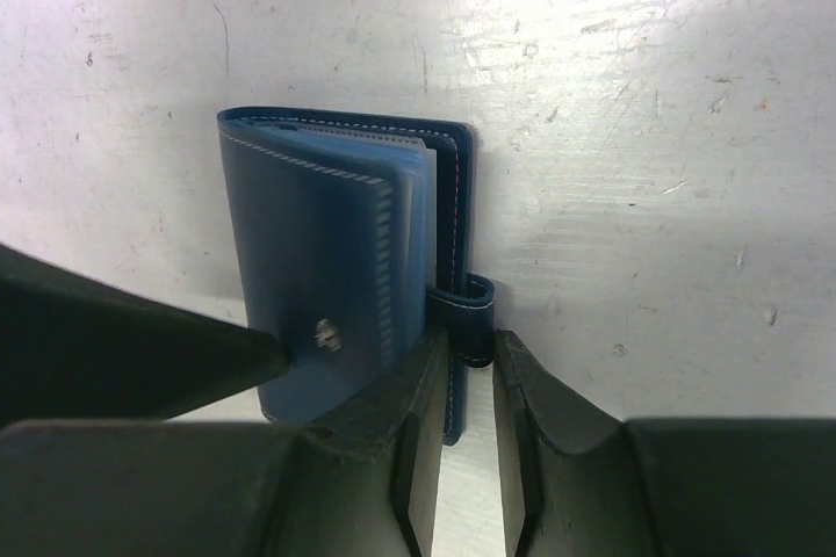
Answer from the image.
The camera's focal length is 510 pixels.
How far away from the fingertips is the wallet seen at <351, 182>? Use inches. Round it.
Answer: around 2 inches
